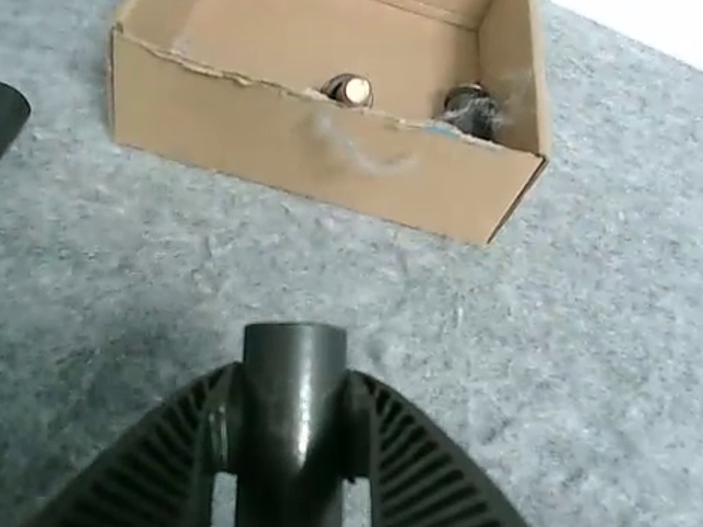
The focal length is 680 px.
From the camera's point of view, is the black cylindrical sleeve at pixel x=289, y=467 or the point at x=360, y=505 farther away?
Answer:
the point at x=360, y=505
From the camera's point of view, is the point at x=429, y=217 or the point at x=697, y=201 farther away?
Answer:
the point at x=697, y=201
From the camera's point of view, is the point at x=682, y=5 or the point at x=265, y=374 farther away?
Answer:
the point at x=682, y=5
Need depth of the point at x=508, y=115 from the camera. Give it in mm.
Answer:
274 mm
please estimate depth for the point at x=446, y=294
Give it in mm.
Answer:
249 mm
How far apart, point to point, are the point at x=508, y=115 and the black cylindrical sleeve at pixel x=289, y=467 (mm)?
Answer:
198 mm
